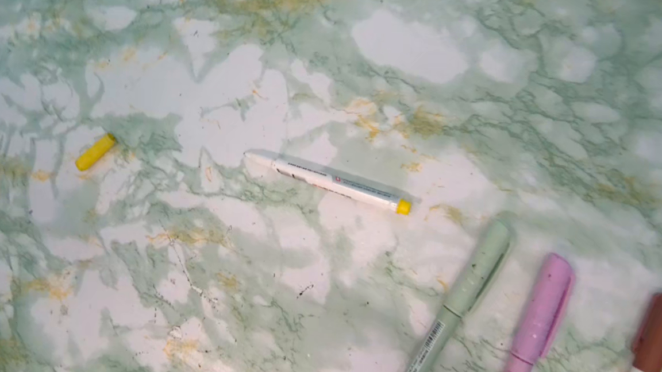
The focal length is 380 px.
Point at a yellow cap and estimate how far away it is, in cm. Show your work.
Position in the image: (103, 144)
Edges: (78, 168), (112, 136)
Apparent size = √((112 − 78)² + (168 − 136)²) = 47 px
Actual size ≈ 4.2 cm
Depth = focal length × actual size ÷ apparent size = 380 × 4.2 ÷ 47 = 34.0 cm
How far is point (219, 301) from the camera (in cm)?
29.0
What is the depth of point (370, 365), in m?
0.248
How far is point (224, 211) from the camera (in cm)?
29.9
